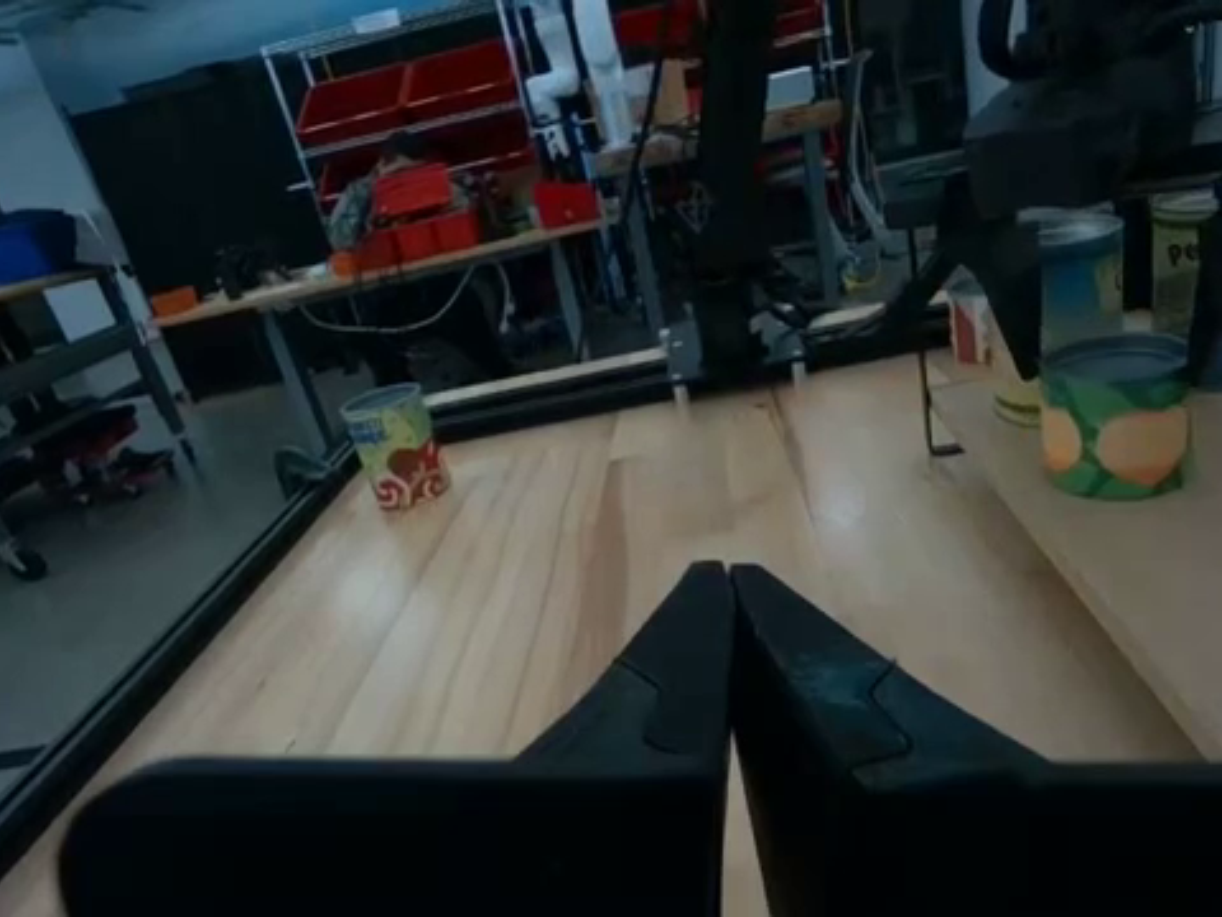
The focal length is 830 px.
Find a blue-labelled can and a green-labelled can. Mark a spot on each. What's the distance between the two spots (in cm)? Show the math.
Blue-labelled can: pixel (1083, 238), depth ≈ 41.3 cm
Green-labelled can: pixel (1116, 434), depth ≈ 35.7 cm
Offset across the image ≈ 10.2 cm
Depth offset = 41.3 − 35.7 = 5.6 cm
Straight-line distance = √(offset across the image² + depth offset²) = √(10.2² + 5.6²) = 11.6 cm
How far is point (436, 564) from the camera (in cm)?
55.1
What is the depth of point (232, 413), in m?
4.41
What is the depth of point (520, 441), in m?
0.73
